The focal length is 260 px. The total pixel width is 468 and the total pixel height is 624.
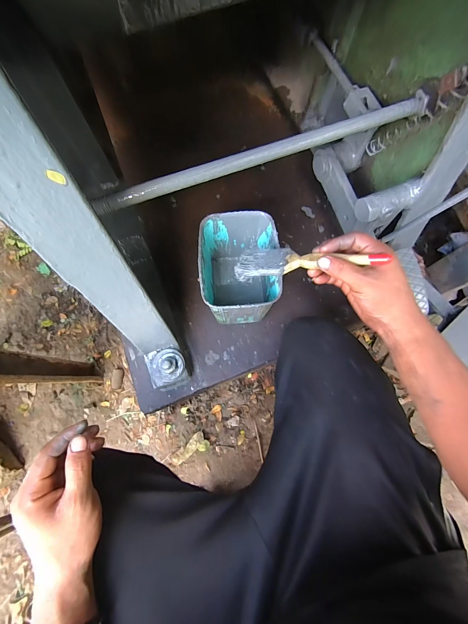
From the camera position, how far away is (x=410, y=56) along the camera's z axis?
35.7 centimetres

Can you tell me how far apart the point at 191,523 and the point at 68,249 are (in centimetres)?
33.2

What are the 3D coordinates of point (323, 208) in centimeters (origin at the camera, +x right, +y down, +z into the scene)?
(20.4, -23.7, 59.6)

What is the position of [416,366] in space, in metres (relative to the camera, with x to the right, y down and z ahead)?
(0.197, 0.059, 0.287)

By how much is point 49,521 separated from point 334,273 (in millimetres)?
365

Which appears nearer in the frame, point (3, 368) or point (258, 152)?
point (258, 152)

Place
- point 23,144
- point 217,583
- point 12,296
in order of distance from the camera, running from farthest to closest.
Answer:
point 12,296, point 217,583, point 23,144

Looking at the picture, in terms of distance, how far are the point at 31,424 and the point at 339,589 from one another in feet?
2.305

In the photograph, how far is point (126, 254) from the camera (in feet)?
1.660

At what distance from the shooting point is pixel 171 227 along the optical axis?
1.973 ft

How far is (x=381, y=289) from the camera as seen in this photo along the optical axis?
0.279m

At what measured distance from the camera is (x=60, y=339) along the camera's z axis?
28.45 inches

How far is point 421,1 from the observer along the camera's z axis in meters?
0.327

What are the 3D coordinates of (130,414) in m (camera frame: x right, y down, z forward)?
(-0.254, 0.250, 0.654)

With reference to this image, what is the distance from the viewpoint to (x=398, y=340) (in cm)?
29.2

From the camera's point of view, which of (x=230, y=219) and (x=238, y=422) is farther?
(x=238, y=422)

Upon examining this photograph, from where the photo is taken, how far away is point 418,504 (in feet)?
1.034

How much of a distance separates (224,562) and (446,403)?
0.295 metres

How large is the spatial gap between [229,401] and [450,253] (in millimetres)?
622

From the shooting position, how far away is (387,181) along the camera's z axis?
18.97 inches

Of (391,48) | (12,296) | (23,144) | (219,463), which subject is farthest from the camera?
(12,296)

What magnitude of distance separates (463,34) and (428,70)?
0.153 ft

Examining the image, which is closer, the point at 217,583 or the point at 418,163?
the point at 217,583
